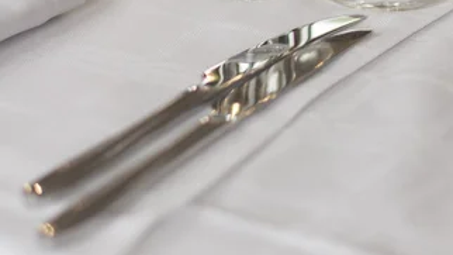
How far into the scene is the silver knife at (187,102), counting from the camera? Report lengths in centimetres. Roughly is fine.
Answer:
Looks like 79 cm.
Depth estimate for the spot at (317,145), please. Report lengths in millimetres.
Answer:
772 mm from the camera.
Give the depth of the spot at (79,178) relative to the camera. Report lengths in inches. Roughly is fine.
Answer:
Around 29 in.
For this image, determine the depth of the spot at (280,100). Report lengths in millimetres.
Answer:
Maybe 801 mm.
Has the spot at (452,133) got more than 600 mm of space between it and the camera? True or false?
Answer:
true
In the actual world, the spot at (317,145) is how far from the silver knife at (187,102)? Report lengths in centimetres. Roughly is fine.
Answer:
6 cm or so.
